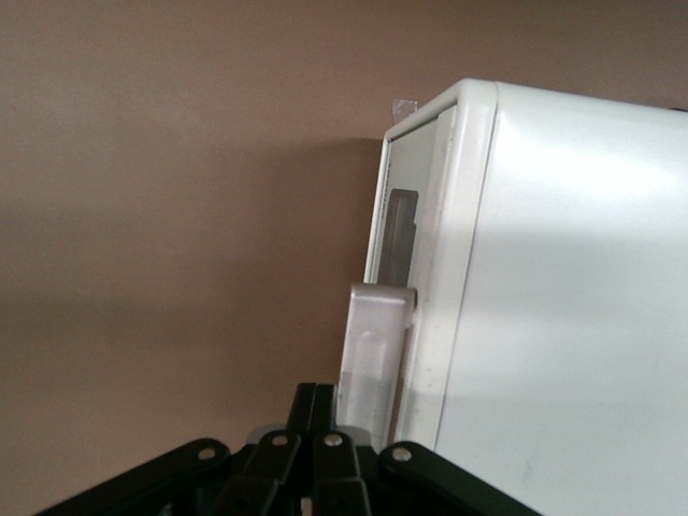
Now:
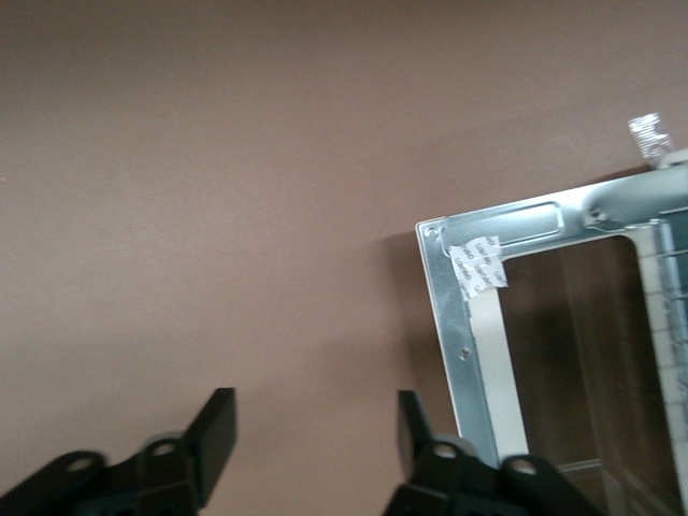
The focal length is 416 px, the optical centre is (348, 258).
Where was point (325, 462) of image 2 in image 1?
[54, 292]
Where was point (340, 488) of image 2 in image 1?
[62, 317]
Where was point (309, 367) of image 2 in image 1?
[60, 208]
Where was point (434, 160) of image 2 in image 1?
[221, 70]
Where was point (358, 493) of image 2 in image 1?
[77, 326]
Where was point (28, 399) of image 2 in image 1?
out of view
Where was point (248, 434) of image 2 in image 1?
out of view
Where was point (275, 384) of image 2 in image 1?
[26, 212]
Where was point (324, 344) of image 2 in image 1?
[79, 193]
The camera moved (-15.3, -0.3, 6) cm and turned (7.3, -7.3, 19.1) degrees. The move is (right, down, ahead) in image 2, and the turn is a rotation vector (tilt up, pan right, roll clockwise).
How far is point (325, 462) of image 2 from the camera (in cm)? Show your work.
Same point in image 1: (54, 292)
Lens distortion: small
Without the rotation = (54, 292) rotated by (-7.3, 7.3, -19.1) degrees = (153, 423)
Shift in x = 153 − 325 = -172 px
Pixels from centre = 153 − 348 = -195 px
Depth = (focal length × move right − pixels from centre × move ahead) ÷ shift = (416 × (-15.3) − (-195) × 6) ÷ (-172) = (-6364.8 − (-1170)) ÷ (-172) = -5194.8 ÷ (-172) = 30.2 cm
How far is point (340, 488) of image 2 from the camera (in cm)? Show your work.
Same point in image 1: (62, 317)
Lens distortion: small
Without the rotation = (62, 317) rotated by (-7.3, 7.3, -19.1) degrees = (165, 445)
Shift in x = 165 − 340 = -175 px
Pixels from centre = 165 − 348 = -183 px
Depth = (focal length × move right − pixels from centre × move ahead) ÷ shift = (416 × (-15.3) − (-183) × 6) ÷ (-175) = (-6364.8 − (-1098)) ÷ (-175) = -5266.8 ÷ (-175) = 30.1 cm
